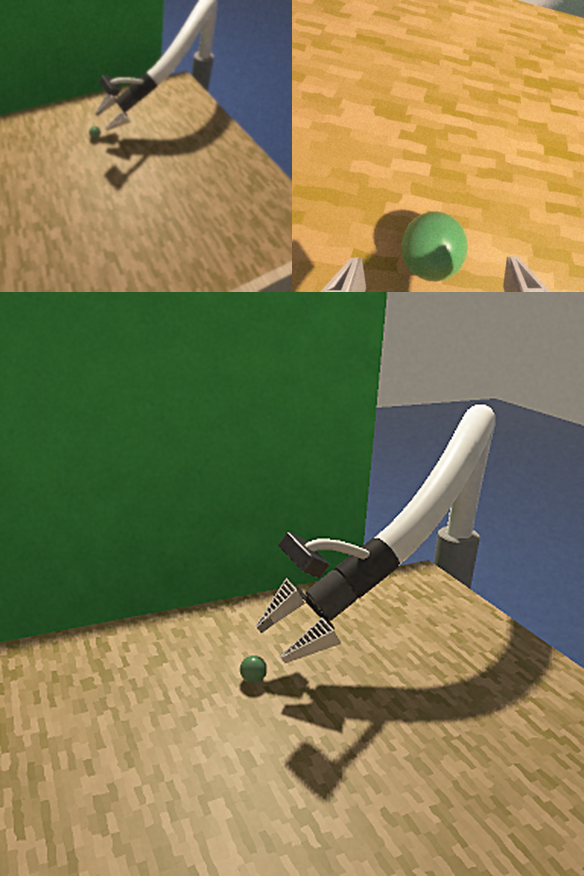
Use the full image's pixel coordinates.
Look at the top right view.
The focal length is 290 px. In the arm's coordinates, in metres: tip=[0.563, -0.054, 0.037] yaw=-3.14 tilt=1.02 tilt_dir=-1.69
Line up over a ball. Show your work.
Ball: pixel (434, 246)
Going straight down, the gripper lands at: (415, 290)
Offset right in the image ≈ 0.004 m
Offset up in the image ≈ 0.017 m
Image right, in the arm's axes = (cos(yaw), sin(yaw)) = (cos(-3.14), sin(-3.14)) = (-1.000, -0.002)
Image up, in the arm's axes = (-sin(yaw), cos(yaw)) = (0.002, -1.000)
Move = offset right * image right + offset up * image up = 0.004 * (-1.000, -0.002) + 0.017 * (0.002, -1.000) = (-0.004, -0.017) m
Target = tip + move = (0.563, -0.054) + (-0.004, -0.017) = (0.559, -0.071) m
Length of the move = sqrt((-0.004)^2 + (-0.017)^2) = 0.017 m
Lined up already (within 0.02 m)? 0.017 < 0.02, so yes
